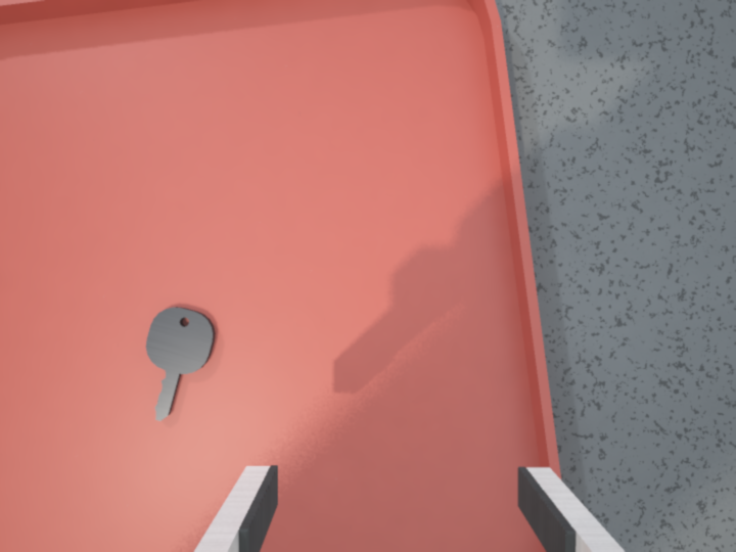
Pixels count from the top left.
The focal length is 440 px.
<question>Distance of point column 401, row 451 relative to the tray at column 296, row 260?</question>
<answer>93 mm</answer>
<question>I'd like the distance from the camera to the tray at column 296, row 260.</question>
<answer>192 mm</answer>
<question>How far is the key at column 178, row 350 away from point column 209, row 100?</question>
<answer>108 mm</answer>
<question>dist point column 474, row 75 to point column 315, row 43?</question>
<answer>71 mm</answer>
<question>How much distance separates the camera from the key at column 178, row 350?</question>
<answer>187 mm</answer>
